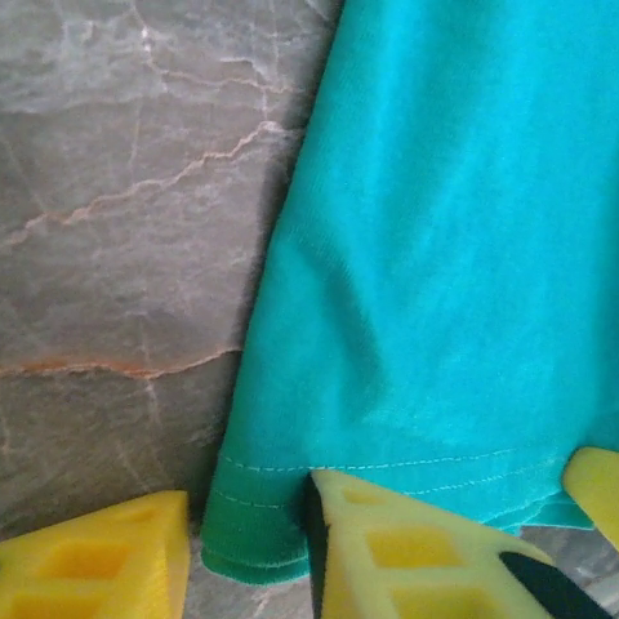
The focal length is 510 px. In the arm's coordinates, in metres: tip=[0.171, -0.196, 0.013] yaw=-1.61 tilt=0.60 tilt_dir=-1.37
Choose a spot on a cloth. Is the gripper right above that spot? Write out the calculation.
Cloth: at (454, 328)
Where the gripper would land: (246, 498)
Offset right in the image ≈ 0.054 m
Offset up in the image ≈ 0.022 m
Image right, in the arm's axes = (cos(yaw), sin(yaw)) = (cos(-1.61), sin(-1.61)) = (-0.039, -0.999)
Image up, in the arm's axes = (-sin(yaw), cos(yaw)) = (0.999, -0.039)
Move = offset right × image right + offset up × image up = 0.054 × (-0.039, -0.999) + 0.022 × (0.999, -0.039) = (0.020, -0.055) m
New position = tip + move = (0.171, -0.196) + (0.020, -0.055) = (0.191, -0.251) m
Length of the move = √(0.020² + (-0.055)²) = 0.059 m
Lined up (within 0.02 m)? 0.059 ≥ 0.02, so no
